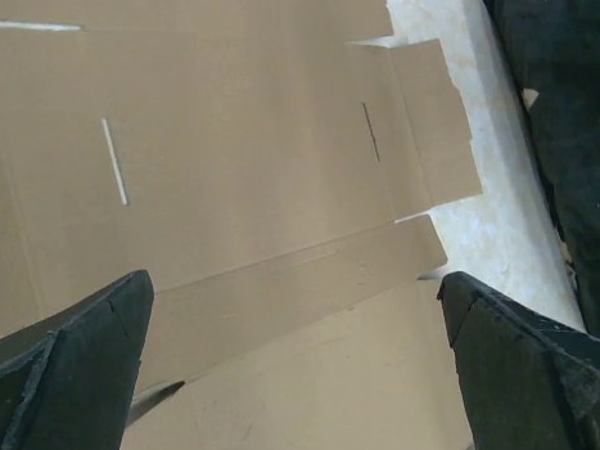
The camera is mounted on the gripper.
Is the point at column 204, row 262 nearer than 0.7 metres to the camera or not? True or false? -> True.
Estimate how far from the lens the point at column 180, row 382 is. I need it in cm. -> 32.8 centimetres.
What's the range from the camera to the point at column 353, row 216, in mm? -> 457 millimetres.
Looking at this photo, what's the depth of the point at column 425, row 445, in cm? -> 46.1 centimetres.
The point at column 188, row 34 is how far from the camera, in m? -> 0.380 metres.
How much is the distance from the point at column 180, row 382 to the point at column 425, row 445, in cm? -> 25.5 centimetres.
